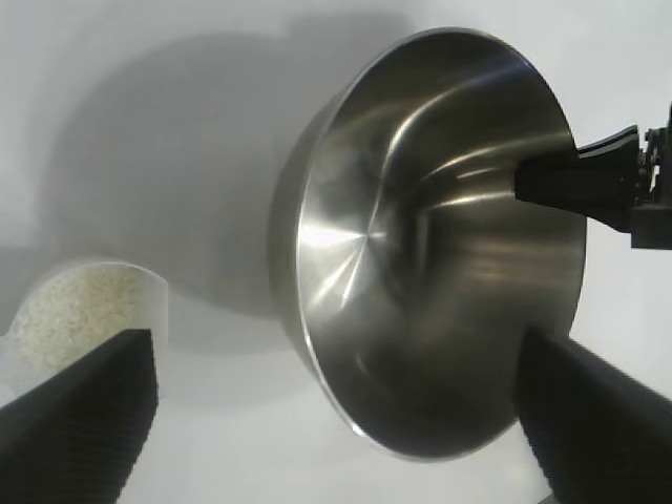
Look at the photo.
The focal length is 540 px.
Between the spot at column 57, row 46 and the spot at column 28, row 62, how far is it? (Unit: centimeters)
1.7 cm.
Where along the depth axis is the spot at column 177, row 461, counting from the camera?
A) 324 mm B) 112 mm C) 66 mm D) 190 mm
A
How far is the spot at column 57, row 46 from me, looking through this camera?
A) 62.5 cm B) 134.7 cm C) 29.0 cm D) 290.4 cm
C
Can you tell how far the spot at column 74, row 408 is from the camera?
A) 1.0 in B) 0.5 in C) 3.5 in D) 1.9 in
C
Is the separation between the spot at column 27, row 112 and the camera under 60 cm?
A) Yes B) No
A
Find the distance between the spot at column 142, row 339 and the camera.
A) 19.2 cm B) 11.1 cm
B
